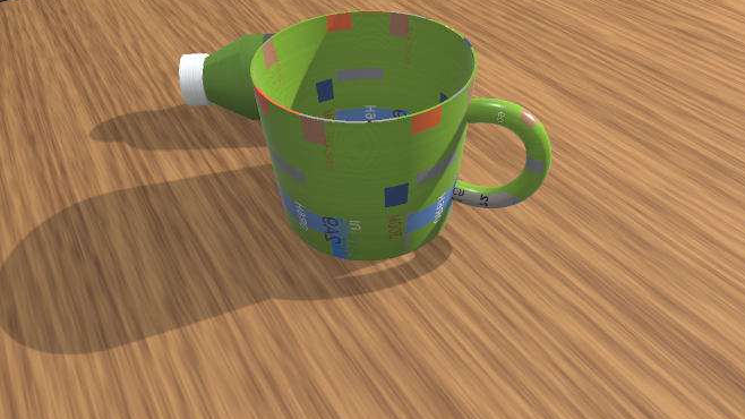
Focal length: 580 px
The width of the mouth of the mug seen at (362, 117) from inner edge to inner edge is 9.2 cm.
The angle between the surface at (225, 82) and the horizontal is 68 degrees.
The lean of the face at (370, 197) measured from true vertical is 4 degrees.
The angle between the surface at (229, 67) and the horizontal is 49 degrees.
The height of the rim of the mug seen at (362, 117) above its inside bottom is 7.5 cm.
